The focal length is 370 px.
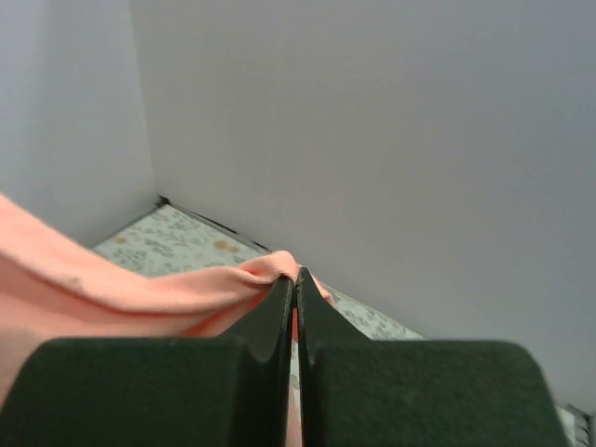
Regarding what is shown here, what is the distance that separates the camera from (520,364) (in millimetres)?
32

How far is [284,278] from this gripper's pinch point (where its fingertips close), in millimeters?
23

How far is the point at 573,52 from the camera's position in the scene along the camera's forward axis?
0.481 m

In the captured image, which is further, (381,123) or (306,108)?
(306,108)

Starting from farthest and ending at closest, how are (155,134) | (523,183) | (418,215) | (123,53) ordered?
(155,134) → (123,53) → (418,215) → (523,183)

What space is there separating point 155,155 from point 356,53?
0.657 meters

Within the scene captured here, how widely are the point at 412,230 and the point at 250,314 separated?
2.257ft

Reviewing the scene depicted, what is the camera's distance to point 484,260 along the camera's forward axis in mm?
688

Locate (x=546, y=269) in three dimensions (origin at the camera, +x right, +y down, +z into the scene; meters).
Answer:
(0.436, 0.074, 0.637)

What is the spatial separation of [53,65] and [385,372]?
896mm

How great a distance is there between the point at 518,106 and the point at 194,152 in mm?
726

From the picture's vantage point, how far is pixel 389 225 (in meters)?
0.761

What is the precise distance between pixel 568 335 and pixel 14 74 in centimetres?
112.6

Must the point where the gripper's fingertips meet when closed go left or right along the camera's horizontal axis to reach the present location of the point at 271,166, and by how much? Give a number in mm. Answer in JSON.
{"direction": "left", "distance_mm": 61}

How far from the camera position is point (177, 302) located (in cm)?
15.5

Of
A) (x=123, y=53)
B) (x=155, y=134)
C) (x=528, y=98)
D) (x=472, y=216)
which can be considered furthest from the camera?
(x=155, y=134)

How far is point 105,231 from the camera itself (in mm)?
991

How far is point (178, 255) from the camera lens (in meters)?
0.926

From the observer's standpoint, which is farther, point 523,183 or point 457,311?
point 457,311

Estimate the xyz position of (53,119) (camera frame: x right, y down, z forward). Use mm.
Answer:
(-507, -224, 750)

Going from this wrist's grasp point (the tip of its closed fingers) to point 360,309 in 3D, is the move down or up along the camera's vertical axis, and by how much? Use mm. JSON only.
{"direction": "down", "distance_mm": 175}

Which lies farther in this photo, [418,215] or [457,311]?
[457,311]

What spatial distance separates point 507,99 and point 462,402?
0.632 m

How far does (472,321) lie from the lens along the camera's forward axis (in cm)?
76.3

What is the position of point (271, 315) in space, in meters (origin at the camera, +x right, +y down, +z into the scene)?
(-0.007, 0.022, 0.093)

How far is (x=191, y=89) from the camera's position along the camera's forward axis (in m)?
0.846

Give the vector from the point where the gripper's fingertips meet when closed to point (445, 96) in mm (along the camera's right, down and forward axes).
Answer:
(239, -231, 438)
